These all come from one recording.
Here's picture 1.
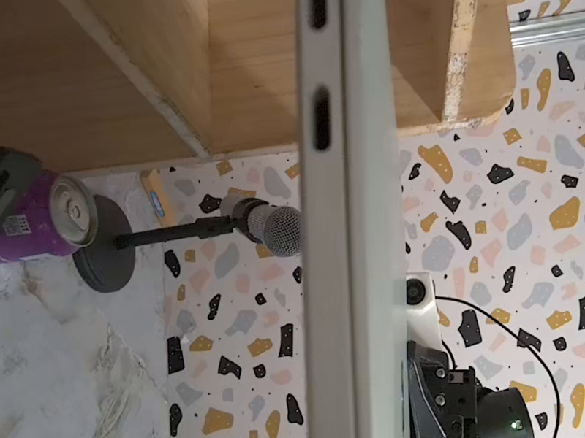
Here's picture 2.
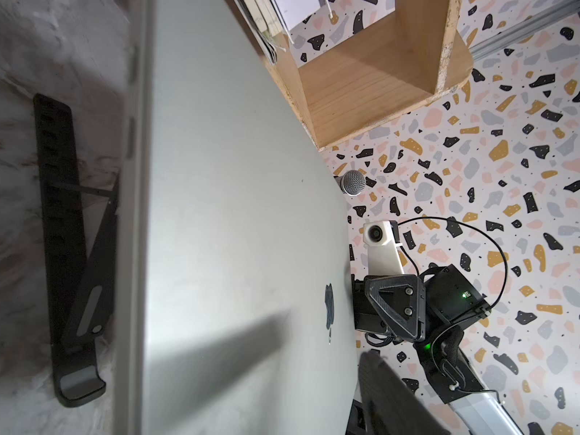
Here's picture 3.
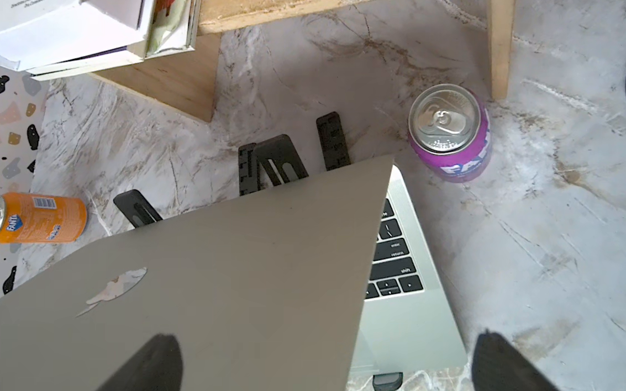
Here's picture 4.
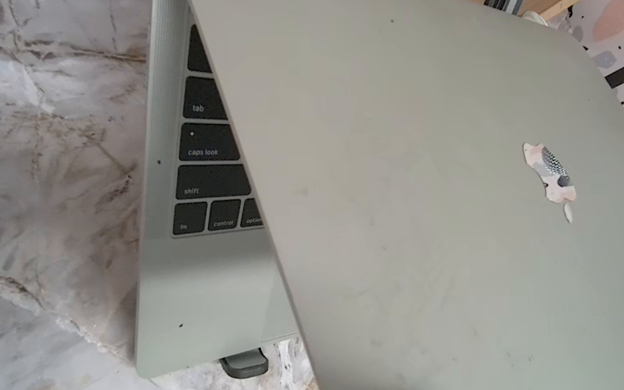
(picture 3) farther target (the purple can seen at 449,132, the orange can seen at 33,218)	orange can
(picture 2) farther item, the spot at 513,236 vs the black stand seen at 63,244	spot at 513,236
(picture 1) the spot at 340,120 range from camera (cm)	6.9
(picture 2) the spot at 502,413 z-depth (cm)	33.4
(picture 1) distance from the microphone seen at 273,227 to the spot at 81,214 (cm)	16.8
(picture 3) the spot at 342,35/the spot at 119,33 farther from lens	spot at 342,35
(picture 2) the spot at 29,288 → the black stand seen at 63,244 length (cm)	4.1
